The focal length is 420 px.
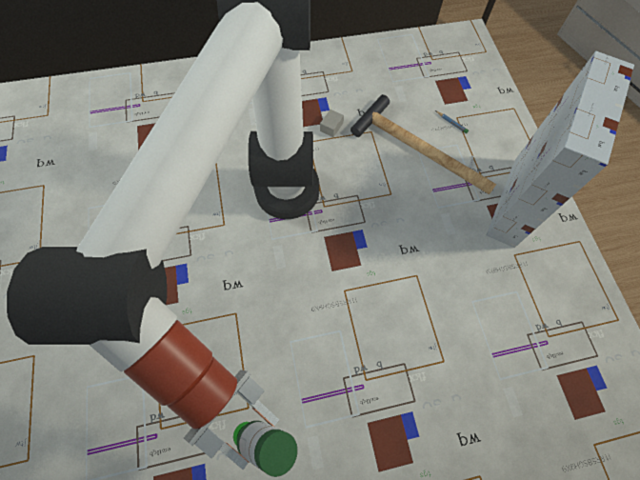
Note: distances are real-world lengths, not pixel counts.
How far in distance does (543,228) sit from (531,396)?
12.45 inches

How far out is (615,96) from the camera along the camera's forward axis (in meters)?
0.556

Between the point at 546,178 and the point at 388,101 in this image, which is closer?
the point at 546,178

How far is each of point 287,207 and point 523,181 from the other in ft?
1.340

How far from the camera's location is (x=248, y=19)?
467 mm

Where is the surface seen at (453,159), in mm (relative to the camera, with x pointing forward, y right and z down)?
(819, 268, -161)

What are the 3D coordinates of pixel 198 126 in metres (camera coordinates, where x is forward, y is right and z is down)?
(0.435, -0.125, -0.118)

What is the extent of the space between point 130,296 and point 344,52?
79.6 cm

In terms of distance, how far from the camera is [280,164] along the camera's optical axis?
0.673 m

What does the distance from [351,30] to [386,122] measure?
0.559 metres

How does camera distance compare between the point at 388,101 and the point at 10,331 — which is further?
the point at 388,101

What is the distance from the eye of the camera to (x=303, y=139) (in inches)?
26.63

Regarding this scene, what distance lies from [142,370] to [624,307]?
78.3 centimetres

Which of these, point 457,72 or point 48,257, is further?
point 457,72

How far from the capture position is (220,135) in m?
0.455

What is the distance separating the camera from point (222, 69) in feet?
1.478

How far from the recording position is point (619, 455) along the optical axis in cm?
62.9

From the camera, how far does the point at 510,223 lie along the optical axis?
71.2 centimetres

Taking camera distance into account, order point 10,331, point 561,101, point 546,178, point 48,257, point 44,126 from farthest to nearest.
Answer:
1. point 44,126
2. point 10,331
3. point 561,101
4. point 546,178
5. point 48,257

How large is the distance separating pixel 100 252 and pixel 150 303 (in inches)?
2.60

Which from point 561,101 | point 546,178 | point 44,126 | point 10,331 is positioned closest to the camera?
point 546,178

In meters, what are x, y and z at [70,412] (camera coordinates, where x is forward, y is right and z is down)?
(0.663, -0.386, 0.268)

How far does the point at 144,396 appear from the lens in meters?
0.672
